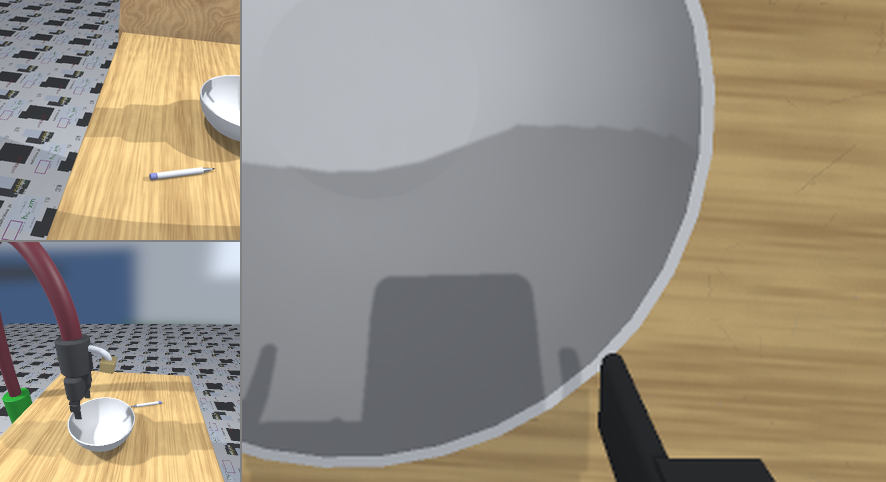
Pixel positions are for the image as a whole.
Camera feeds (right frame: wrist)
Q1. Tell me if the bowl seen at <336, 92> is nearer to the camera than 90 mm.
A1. No

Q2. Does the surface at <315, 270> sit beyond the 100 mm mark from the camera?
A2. Yes

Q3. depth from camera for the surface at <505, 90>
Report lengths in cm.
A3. 21.6 cm

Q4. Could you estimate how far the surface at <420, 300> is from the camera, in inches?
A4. 8.6 in

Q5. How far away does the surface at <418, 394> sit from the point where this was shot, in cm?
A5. 20.1 cm

